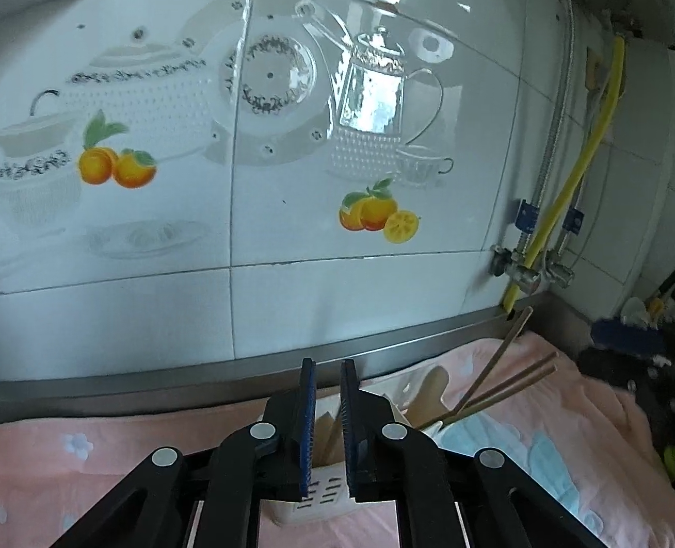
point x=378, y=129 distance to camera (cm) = 26.7
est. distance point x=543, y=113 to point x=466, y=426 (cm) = 47.6
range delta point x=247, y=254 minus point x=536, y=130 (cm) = -8.5
